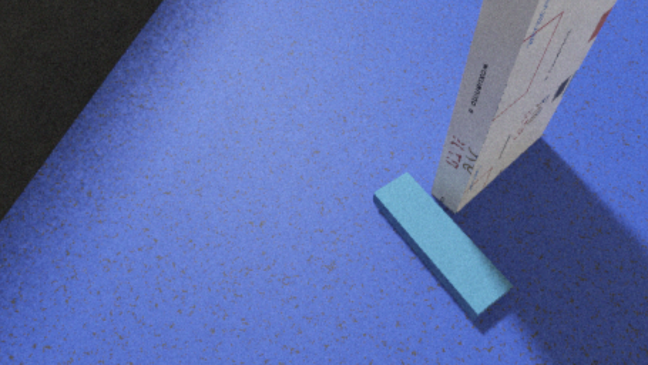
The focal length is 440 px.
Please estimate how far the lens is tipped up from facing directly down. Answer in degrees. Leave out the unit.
33

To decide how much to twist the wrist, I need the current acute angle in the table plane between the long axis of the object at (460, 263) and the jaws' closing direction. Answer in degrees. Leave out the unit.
54

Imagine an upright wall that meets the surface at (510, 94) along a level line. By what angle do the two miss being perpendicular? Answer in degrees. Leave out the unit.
90

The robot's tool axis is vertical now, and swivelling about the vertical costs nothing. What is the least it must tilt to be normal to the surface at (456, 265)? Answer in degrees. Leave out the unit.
0

